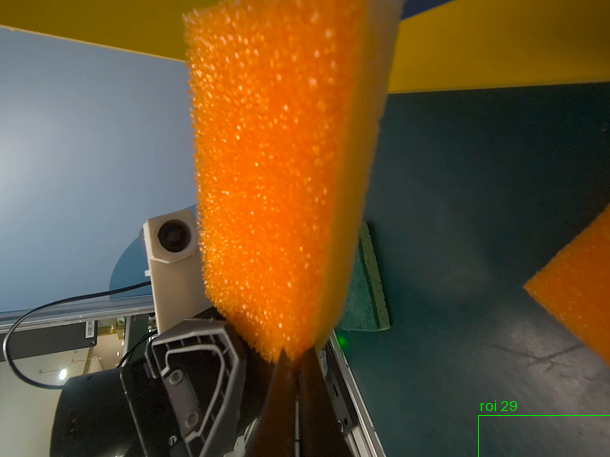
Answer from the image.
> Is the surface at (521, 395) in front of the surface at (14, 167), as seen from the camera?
yes
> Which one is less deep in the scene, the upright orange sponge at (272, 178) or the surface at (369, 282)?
the upright orange sponge at (272, 178)
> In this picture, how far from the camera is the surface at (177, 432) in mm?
~140mm
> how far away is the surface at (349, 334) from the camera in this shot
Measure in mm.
~371mm
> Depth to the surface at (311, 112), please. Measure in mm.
~59mm
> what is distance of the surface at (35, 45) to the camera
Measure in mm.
~305mm
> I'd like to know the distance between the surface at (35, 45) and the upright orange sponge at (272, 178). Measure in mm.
~471mm
